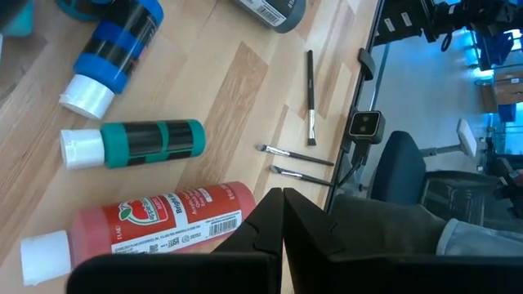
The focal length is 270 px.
How far forward until the jaws are level with the blue bottle at (124, 33)?
4.1 inches more.
Can you tell me the distance from the gripper's fingers to the red bottle at (167, 223)?
Looks like 4.6 inches.
Does the TCP fall short of the white cap at (44, 248) after 0.7 inches along its heading? Return a boolean.
true
To center the blue bottle at (124, 33) on the gripper's axis, what sideways and vertical motion is required?
Adjust 4.2 inches left and 2.7 inches up.
Which way is the white cap at (44, 248) from the fingertips, left or right, and how far?
My estimate is 5.5 inches left.
